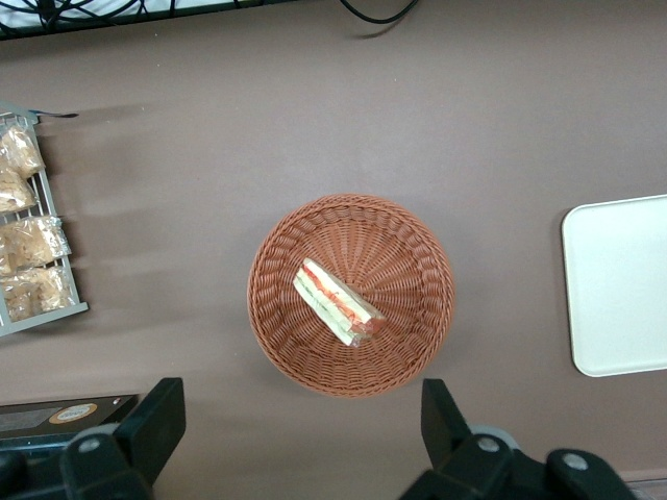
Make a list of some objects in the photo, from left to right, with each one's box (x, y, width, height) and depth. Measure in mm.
gray plastic crate: [0, 101, 89, 235]; 618 mm
plastic-wrapped bread: [0, 216, 71, 53]; 592 mm
plastic-wrapped bread: [0, 166, 36, 49]; 576 mm
plastic-wrapped bread: [0, 276, 41, 46]; 578 mm
plastic-wrapped bread: [18, 266, 57, 46]; 606 mm
brown wicker basket: [248, 195, 206, 202]; 605 mm
plastic-wrapped bread: [293, 258, 94, 89]; 507 mm
white tray: [563, 195, 104, 182]; 607 mm

